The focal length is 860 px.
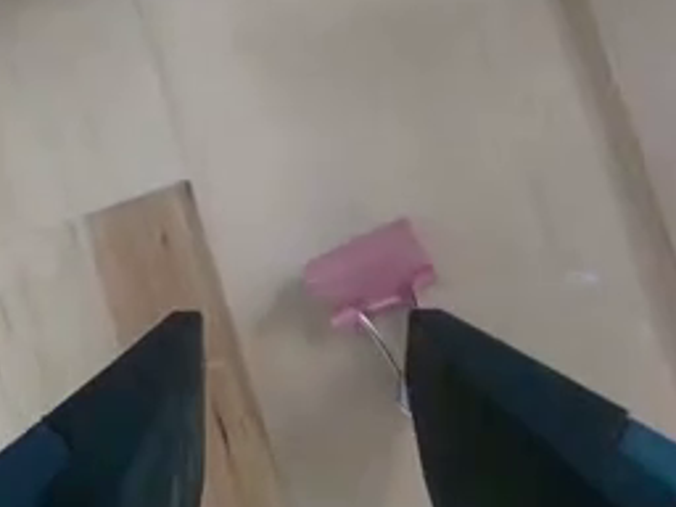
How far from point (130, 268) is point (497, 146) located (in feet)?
0.179

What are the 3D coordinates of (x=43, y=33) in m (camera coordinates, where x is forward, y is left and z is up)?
(0.124, 0.045, 0.034)

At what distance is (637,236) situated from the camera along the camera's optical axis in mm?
116

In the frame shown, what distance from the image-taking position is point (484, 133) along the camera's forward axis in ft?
0.387

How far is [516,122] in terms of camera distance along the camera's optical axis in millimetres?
117

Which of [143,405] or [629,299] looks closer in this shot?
[143,405]

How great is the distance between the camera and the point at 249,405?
0.122 m

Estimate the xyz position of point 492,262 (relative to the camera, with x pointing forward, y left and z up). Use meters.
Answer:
(0.118, -0.020, -0.001)

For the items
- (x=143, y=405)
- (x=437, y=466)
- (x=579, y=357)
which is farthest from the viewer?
(x=579, y=357)

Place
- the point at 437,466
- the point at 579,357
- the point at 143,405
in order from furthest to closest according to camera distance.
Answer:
the point at 579,357 > the point at 437,466 > the point at 143,405

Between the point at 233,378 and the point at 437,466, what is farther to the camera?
the point at 233,378

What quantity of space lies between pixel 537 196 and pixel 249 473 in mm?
55

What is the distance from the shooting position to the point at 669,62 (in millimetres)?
115

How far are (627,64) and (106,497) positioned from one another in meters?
0.088

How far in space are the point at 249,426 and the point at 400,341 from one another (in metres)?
0.024

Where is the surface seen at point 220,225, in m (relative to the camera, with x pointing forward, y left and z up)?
(0.122, 0.017, 0.004)

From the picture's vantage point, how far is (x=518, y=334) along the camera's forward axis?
118 mm

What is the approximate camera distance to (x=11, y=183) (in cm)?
12.5

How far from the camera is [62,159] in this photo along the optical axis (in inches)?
4.90

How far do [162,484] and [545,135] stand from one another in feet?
0.231

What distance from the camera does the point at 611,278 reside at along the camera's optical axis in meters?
0.117

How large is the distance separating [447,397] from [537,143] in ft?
0.136

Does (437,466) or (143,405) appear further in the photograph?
(437,466)
